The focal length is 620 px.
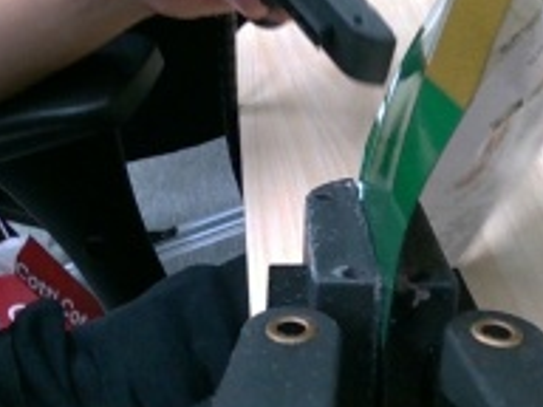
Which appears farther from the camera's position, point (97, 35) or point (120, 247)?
point (120, 247)

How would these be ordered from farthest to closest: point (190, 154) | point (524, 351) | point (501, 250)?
point (190, 154) > point (501, 250) > point (524, 351)

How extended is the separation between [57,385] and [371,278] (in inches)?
12.27

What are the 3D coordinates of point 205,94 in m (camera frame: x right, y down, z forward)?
(-0.135, -0.224, 1.265)

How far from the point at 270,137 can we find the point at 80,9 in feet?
0.412

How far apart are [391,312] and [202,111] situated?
1.244m

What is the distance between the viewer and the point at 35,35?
341 mm

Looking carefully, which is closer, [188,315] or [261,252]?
[261,252]

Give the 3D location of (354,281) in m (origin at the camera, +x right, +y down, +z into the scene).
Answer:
(0.010, 0.010, 0.077)

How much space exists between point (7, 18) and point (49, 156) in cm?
9.8

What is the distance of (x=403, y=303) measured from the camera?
3.06 inches

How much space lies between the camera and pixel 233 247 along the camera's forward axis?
1312 mm

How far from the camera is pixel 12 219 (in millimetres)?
1216

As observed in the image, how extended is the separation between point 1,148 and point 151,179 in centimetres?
117.7

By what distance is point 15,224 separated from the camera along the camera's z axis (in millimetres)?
1205

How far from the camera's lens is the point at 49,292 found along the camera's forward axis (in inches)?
44.96

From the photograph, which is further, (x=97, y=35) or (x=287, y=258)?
(x=97, y=35)

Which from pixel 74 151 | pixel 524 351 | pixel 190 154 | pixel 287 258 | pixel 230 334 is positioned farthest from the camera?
pixel 190 154

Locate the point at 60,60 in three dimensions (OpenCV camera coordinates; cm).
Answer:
(-12.3, -8.4, 36.1)

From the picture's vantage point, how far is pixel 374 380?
0.079 meters

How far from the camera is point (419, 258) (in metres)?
0.084

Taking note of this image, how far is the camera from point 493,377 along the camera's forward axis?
0.200ft

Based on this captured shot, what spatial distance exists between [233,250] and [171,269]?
0.148m
